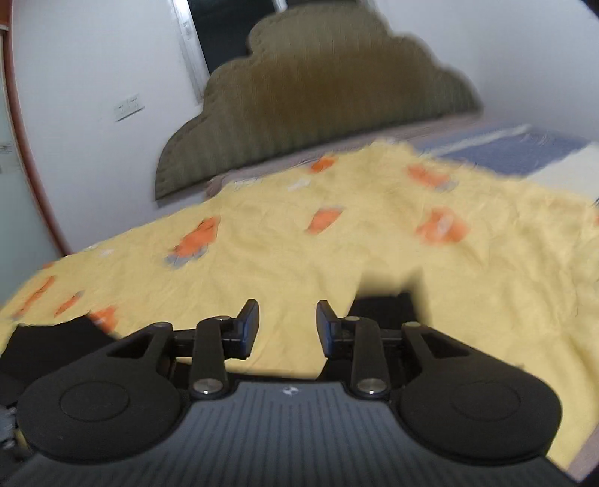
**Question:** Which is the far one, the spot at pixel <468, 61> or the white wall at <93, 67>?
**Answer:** It would be the spot at pixel <468, 61>.

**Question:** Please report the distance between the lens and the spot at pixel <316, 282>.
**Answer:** The spot at pixel <316, 282> sits about 12.0 inches away.

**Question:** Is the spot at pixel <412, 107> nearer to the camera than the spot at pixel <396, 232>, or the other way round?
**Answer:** The spot at pixel <396, 232>.

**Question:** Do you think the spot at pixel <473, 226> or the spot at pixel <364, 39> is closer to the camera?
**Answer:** The spot at pixel <473, 226> is closest.

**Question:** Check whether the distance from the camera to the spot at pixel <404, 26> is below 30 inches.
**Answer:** no

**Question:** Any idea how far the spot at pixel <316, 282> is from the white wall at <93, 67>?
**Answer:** Straight line: 67.0 inches.

